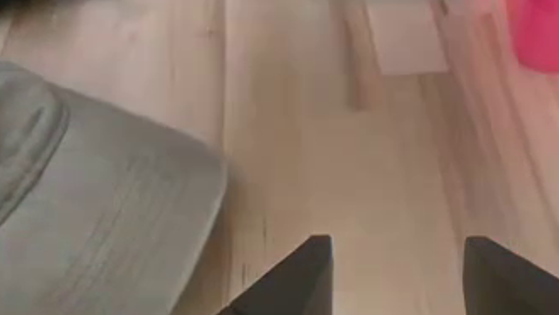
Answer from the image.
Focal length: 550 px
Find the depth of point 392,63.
33 centimeters.

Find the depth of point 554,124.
29 centimeters.

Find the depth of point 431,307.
24 centimeters.

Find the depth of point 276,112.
31 centimeters.

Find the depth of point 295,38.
35 centimeters.

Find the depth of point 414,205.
27 centimeters.

